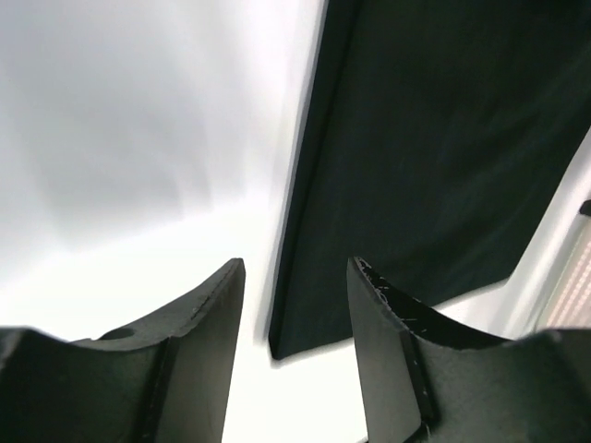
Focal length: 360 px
**Question:** In this picture, how far from the camera is the spot at pixel (x=226, y=163)? Say it as you would aloud.
**Answer:** sixteen centimetres

**Question:** Verify: the spot at pixel (x=64, y=244) has smaller depth from the camera than the spot at pixel (x=325, y=238).
**Answer:** yes

**Question:** Let me know the depth of the spot at pixel (x=565, y=171). Say it as you would aloud.
**Answer:** thirty-three centimetres

**Question:** Distance from the spot at pixel (x=565, y=171) to the spot at pixel (x=17, y=247)? Say it as you would aloud.
**Answer:** forty-one centimetres

**Question:** Depth-wise, the spot at pixel (x=478, y=322) or the spot at pixel (x=17, y=247): which comes first?
**Answer:** the spot at pixel (x=17, y=247)

**Question:** Please verify whether the lens is less than 20 centimetres from the spot at pixel (x=304, y=57).
**Answer:** yes

